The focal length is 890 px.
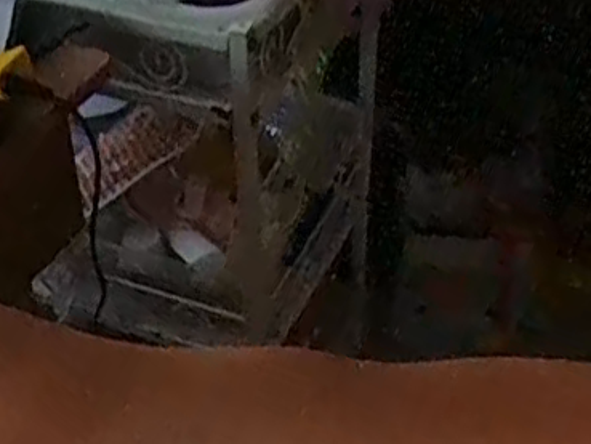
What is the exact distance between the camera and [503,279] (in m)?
1.251

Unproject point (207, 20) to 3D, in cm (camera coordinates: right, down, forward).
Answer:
(-6.6, -15.2, 66.8)

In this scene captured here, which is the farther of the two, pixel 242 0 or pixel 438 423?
pixel 242 0

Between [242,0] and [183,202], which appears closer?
[242,0]

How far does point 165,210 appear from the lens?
92.9cm

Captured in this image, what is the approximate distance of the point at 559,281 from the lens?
1.221 m

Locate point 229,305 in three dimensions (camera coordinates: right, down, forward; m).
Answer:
(-0.066, 0.083, 0.890)

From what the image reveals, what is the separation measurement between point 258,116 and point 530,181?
54.4cm

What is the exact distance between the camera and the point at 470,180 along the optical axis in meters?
1.322

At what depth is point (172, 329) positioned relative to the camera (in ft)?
3.017

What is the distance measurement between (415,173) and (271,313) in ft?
1.566

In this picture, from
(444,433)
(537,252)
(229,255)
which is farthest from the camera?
(537,252)

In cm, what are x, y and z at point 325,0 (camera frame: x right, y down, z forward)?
(3.1, -22.3, 89.9)

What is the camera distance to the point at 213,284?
88.7 centimetres

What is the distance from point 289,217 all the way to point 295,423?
641 millimetres

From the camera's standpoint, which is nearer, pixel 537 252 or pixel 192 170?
pixel 192 170

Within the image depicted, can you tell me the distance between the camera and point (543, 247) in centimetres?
118.7

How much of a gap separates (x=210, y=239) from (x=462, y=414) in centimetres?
62.2

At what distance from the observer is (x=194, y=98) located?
0.718 meters

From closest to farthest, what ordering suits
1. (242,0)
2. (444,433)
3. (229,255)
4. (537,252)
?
(444,433) < (242,0) < (229,255) < (537,252)

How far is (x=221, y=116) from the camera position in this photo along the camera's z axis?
2.363ft

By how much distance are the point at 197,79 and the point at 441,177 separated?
689 mm
